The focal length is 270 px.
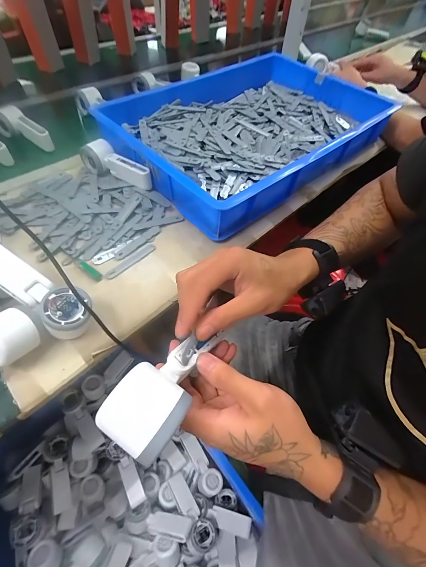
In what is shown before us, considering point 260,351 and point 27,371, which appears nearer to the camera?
point 27,371

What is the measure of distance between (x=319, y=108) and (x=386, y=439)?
803mm

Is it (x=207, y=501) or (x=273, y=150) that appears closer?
(x=273, y=150)

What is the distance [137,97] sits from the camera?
0.595 meters

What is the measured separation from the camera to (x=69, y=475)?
670mm

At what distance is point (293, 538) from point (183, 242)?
1.555 feet

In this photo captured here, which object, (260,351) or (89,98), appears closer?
(260,351)

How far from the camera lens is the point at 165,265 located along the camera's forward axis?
1.461ft

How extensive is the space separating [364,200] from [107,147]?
1.576 ft

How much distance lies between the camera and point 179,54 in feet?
3.989

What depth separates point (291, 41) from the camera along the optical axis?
850mm

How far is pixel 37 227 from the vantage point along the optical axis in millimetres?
476

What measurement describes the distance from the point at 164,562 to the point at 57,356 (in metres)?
0.547

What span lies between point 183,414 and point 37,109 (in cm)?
93.5

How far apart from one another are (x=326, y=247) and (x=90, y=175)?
1.608 ft

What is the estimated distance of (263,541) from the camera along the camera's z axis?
0.408 meters

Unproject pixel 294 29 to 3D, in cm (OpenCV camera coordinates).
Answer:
(24.5, -76.8, 82.3)

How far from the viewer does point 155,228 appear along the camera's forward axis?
48.7cm

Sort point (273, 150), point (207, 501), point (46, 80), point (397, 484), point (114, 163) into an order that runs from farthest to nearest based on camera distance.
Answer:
point (46, 80), point (207, 501), point (273, 150), point (114, 163), point (397, 484)

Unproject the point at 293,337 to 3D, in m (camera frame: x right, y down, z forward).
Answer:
(0.157, 0.106, 0.530)

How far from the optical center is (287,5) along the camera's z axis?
148.5cm

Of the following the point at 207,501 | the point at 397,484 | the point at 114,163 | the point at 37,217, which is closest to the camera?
the point at 397,484

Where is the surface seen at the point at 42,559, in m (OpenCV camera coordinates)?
(-0.348, 0.565, 0.556)
